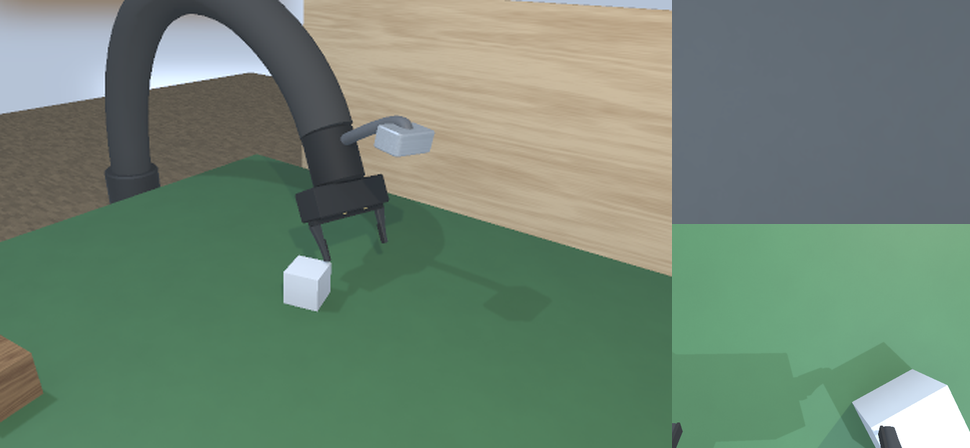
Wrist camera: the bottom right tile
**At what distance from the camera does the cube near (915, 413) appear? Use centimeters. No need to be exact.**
15 centimeters

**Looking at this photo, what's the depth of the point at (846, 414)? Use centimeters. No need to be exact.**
19 centimeters

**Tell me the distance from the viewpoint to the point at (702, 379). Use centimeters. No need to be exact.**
18 centimeters

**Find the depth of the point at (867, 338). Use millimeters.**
189 millimeters

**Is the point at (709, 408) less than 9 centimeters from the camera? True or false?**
False

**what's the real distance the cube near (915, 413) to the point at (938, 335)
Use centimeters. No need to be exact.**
6 centimeters

